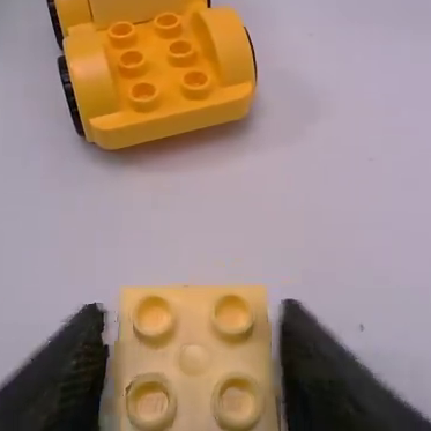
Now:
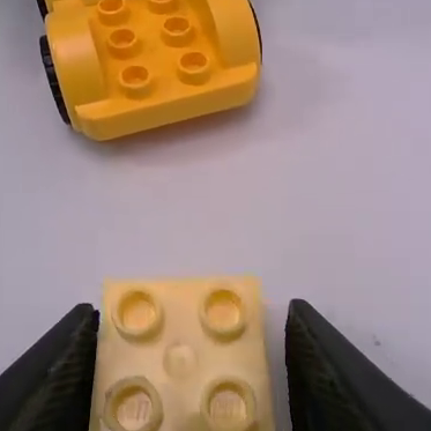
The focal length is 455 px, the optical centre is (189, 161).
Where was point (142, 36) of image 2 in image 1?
[150, 57]
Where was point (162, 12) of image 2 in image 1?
[167, 36]
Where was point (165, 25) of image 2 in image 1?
[170, 48]
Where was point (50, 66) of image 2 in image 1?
[67, 83]
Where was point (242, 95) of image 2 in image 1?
[238, 109]
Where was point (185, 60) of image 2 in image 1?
[188, 78]
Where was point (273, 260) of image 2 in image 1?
[267, 256]
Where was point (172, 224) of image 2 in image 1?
[176, 225]
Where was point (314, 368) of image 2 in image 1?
on the gripper
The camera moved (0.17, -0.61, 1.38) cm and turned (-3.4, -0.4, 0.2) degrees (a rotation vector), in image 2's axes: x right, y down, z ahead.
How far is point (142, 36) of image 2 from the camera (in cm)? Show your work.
In image 1: (150, 57)
Lens distortion: small
Without the rotation = (150, 57) rotated by (3.4, 0.4, -0.2) degrees = (152, 28)
Disparity in x = 152 − 142 = 10 px
Pixels from centre = 152 − 189 = -37 px
Depth = (focal length × move right − pixels from centre × move ahead) / disparity = (455 × 0.17 − (-37) × 1.38) / 10 = (77.35 − (-51.06)) / 10 = 128.41 / 10 = 12.8 cm
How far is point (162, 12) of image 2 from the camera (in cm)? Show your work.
In image 1: (167, 36)
Lens distortion: small
Without the rotation = (167, 36) rotated by (3.4, 0.4, -0.2) degrees = (169, 7)
Disparity in x = 169 − 162 = 7 px, too small to triangulate
Depth ≈ 13.9 cm
